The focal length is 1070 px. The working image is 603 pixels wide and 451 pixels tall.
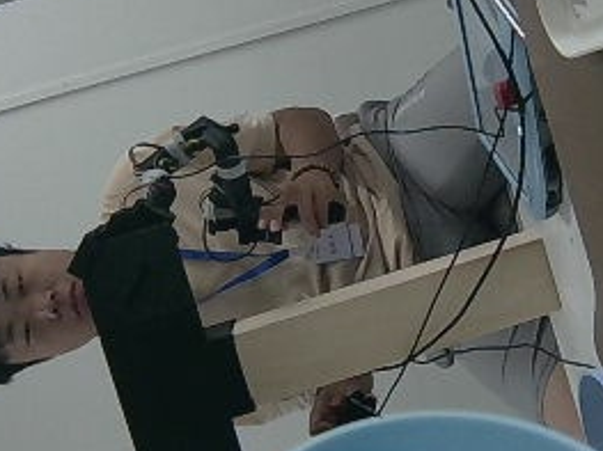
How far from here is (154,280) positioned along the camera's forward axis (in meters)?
1.277

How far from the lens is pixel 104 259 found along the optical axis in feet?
4.173

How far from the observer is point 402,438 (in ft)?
0.622

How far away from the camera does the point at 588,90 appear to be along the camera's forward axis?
1.897 ft

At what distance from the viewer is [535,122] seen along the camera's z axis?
104.2cm
